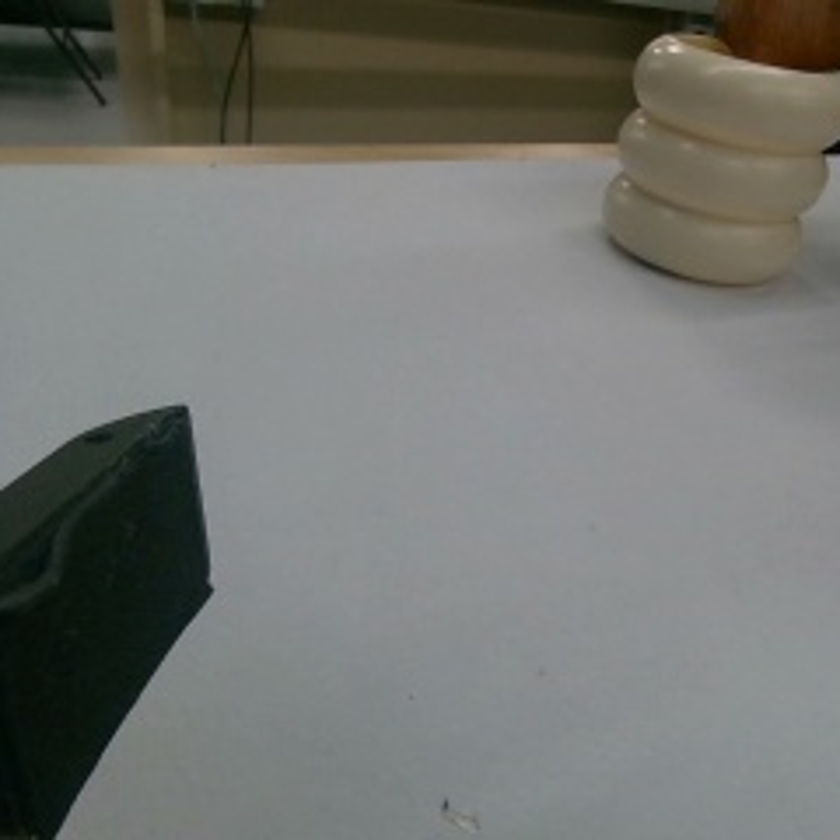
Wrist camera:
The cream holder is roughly 9.8cm across.
